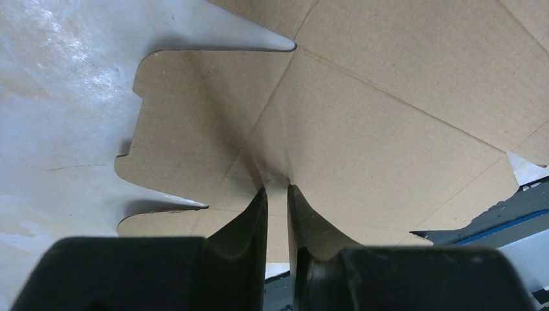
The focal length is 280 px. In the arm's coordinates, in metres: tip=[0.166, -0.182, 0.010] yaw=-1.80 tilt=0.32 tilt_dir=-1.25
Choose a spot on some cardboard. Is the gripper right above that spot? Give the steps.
Cardboard: pixel (362, 136)
Spot straight below the gripper: (278, 189)
Gap right in the image ~ 0.043 m
Gap up in the image ~ 0.027 m
Image right, in the arm's axes = (cos(yaw), sin(yaw)) = (cos(-1.80), sin(-1.80)) = (-0.227, -0.974)
Image up, in the arm's axes = (-sin(yaw), cos(yaw)) = (0.974, -0.227)
Move = gap right * image right + gap up * image up = 0.043 * (-0.227, -0.974) + 0.027 * (0.974, -0.227) = (0.017, -0.048) m
New position = tip + move = (0.166, -0.182) + (0.017, -0.048) = (0.183, -0.230) m
Length of the move = sqrt(0.017**2 + (-0.048)**2) = 0.051 m
Lined up (within 0.02 m)? 0.051 >= 0.02, so no
